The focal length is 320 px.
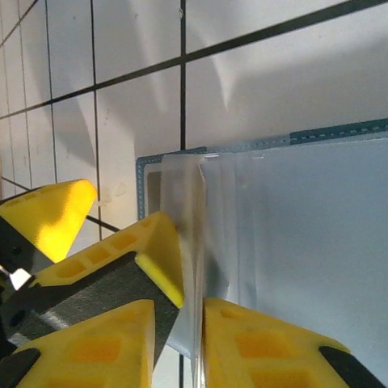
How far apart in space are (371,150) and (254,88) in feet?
0.165

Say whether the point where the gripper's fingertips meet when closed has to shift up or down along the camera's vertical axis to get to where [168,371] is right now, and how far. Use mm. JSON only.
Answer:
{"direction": "down", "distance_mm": 71}

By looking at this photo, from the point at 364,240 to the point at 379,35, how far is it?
0.185ft

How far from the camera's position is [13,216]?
0.194 meters

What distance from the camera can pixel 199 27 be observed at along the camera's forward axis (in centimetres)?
14.1

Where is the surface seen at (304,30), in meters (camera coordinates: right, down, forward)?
(0.036, -0.053, 0.106)

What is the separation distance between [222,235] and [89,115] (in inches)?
6.34

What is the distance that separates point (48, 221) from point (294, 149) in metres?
0.168

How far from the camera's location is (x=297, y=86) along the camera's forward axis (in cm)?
11.0

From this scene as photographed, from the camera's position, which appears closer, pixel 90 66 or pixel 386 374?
pixel 386 374

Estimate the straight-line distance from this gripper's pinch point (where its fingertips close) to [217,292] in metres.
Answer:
0.041

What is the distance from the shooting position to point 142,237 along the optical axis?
0.129m

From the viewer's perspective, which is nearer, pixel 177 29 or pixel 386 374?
pixel 386 374

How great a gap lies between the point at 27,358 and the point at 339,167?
0.092m

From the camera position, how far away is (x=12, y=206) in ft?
0.636

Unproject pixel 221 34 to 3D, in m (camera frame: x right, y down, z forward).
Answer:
(0.011, -0.066, 0.133)

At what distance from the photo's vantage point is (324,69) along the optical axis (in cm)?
10.3

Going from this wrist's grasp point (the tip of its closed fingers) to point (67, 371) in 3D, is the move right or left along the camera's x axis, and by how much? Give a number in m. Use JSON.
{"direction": "left", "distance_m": 0.018}

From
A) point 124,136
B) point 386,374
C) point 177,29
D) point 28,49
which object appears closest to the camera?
point 386,374

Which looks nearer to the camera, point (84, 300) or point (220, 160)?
point (84, 300)

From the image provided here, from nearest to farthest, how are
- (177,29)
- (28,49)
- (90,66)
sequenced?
1. (177,29)
2. (90,66)
3. (28,49)

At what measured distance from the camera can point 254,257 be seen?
0.391 feet

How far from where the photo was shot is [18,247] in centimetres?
20.0

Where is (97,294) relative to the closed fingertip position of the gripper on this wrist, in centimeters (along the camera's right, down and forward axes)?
(-2.8, -0.1, 1.4)

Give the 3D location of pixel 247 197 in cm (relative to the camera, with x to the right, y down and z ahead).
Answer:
(1.9, 0.1, 11.9)

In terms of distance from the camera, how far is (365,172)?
90 mm

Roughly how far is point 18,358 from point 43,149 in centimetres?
31.5
